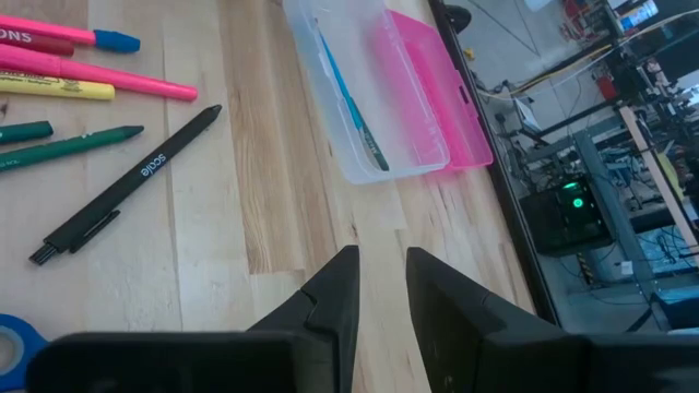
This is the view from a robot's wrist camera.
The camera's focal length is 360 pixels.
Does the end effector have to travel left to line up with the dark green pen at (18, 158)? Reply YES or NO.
YES
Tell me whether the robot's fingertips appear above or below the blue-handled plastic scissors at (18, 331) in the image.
above
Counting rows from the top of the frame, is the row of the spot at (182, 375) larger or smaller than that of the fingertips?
larger
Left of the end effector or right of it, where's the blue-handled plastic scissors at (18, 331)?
left
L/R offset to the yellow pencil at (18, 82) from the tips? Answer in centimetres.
18.0 centimetres left
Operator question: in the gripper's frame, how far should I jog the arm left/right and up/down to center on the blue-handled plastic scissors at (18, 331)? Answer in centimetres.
15.0 centimetres left; 4.8 centimetres down
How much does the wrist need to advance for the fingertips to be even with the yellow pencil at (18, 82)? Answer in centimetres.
9.2 centimetres
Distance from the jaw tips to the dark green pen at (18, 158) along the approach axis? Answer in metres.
0.069 metres
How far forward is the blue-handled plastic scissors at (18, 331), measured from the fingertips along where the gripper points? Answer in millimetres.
22 millimetres
